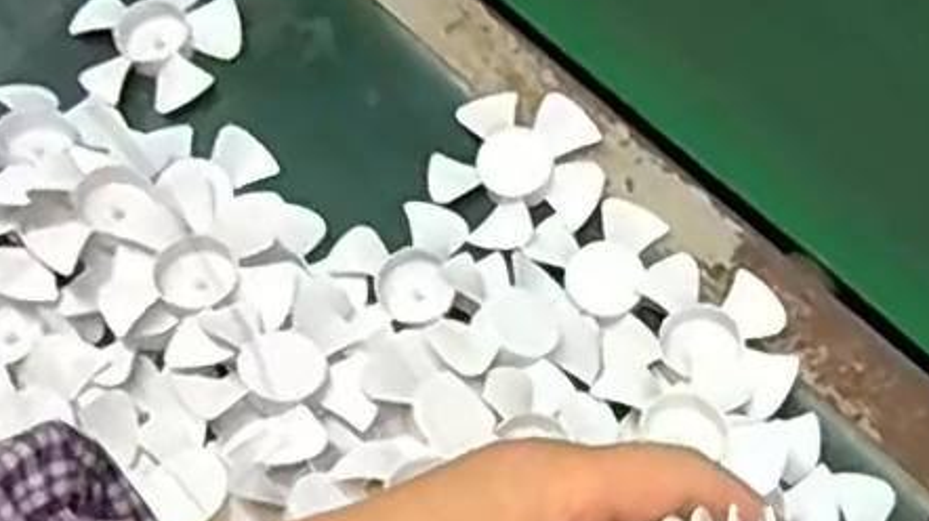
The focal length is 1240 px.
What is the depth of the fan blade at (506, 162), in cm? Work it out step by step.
Opposite edges: (426, 177), (605, 177)
Real span ≈ 7.3 cm
Span in the image = 605 - 426 = 179 px
Depth = focal length * real span / span in the image = 1240 * 7.3 / 179 = 50.6 cm
